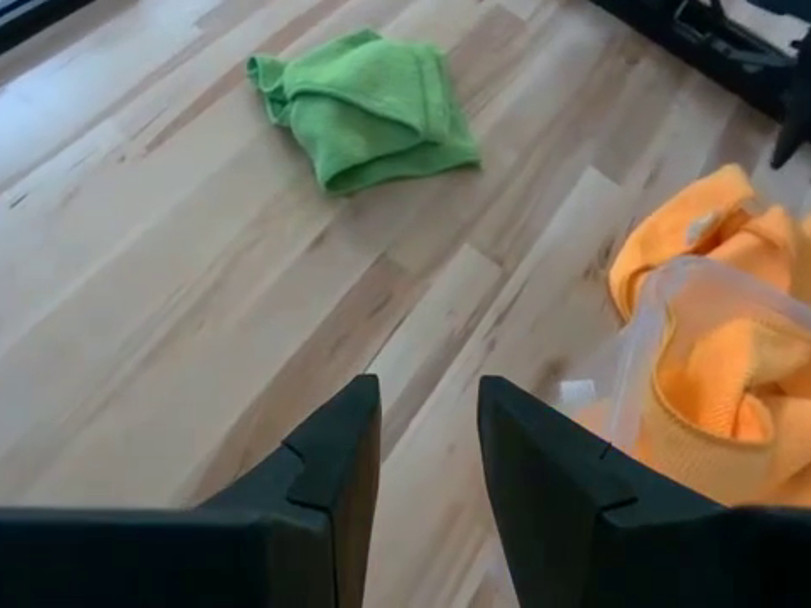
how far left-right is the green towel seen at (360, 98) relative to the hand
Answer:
Maybe 29 millimeters to the left.
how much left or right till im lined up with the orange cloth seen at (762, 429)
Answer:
Roughly 135 millimeters to the right.
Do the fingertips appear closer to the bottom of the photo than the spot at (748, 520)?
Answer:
No.
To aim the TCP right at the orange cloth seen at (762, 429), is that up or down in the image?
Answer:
The answer is down.
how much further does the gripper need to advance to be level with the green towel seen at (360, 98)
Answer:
318 millimeters ahead.
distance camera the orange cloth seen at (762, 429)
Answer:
Roughly 208 millimeters from the viewpoint.
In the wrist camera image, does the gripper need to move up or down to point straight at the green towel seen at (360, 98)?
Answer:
Up in the wrist-cam view.
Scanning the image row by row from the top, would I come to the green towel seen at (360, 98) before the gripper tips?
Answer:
Yes.
